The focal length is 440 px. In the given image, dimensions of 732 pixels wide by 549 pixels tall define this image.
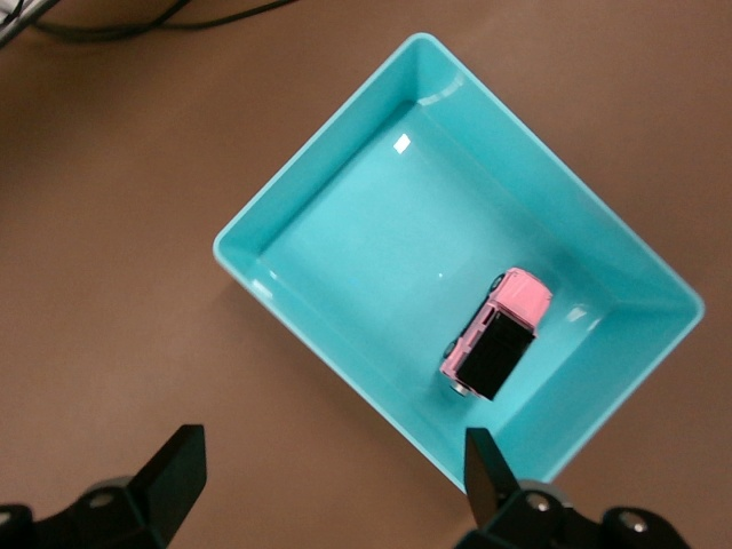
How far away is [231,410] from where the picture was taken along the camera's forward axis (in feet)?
1.418

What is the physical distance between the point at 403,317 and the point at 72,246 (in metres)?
0.332

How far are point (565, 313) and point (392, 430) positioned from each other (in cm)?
20.8

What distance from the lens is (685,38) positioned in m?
0.440

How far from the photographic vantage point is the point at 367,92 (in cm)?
33.9

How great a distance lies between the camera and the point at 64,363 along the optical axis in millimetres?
429

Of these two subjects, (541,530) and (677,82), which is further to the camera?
(677,82)

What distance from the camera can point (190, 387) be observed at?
1.416 ft

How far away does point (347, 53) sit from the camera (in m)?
0.435

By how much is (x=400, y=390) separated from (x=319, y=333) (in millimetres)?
105

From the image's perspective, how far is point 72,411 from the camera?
0.429 metres

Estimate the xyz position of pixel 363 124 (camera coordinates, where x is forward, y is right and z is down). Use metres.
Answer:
(0.389, -0.005, -0.134)

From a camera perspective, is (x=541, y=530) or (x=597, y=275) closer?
(x=541, y=530)

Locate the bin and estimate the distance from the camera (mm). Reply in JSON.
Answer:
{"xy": [310, 158], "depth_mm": 359}

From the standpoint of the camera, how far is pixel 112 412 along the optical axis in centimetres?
43.0

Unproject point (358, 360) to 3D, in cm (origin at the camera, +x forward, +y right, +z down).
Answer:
(42.9, -1.0, 8.2)

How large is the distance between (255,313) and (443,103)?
264 mm
